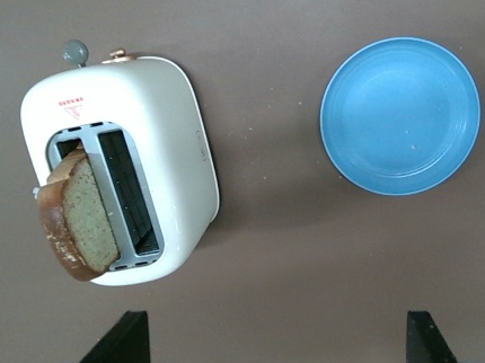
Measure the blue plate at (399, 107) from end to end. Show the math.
True span ≈ 19.7 cm
Edge pixels: (320, 116), (479, 116)
Span in the image = 479 − 320 = 159 px
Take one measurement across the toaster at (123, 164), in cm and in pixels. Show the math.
True span ≈ 21.6 cm
Edge pixels: (94, 66), (158, 277)
Span in the image = √((158 − 94)² + (277 − 66)²) = 220 px
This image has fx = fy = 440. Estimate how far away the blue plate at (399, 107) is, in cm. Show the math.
Depth = focal length × true span ÷ span in the image = 440 × 19.7 ÷ 159 = 54.5 cm
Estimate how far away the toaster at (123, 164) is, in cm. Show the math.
Depth = focal length × true span ÷ span in the image = 440 × 21.6 ÷ 220 = 43.2 cm
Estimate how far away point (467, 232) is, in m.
0.602
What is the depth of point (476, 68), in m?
0.546
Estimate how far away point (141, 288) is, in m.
0.630
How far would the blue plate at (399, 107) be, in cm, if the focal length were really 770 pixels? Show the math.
Depth = focal length × true span ÷ span in the image = 770 × 19.7 ÷ 159 = 95.4 cm
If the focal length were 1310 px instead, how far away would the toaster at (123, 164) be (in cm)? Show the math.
Depth = focal length × true span ÷ span in the image = 1310 × 21.6 ÷ 220 = 128.6 cm
